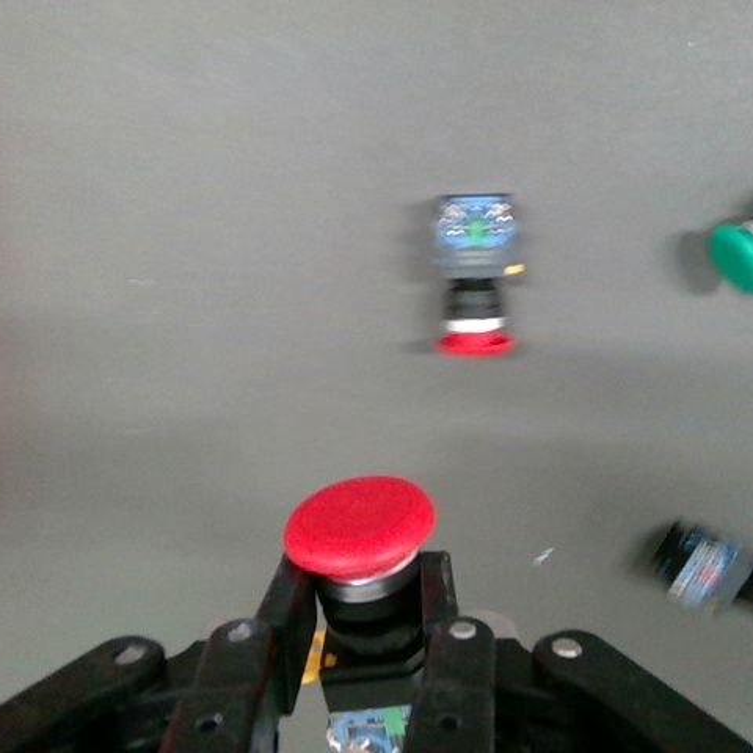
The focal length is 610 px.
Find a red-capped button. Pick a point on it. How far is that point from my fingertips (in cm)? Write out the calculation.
Where the fingertips would meet: pixel (368, 613), depth ≈ 16.4 cm
Red-capped button: pixel (358, 527), depth ≈ 14.4 cm
Ahead = object depth − fingertip depth = 14.4 − 16.4 = -2.0 cm
Right of the fingertips ≈ -0.1 cm
Down from the fingertips ≈ -2.8 cm
Distance = √(ahead² + right² + down²) = √((-2.0)² + (-0.1)² + (-2.8)²) = 3.4 cm
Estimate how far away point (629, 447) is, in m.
0.353
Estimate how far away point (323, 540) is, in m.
0.141
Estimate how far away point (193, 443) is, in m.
0.351
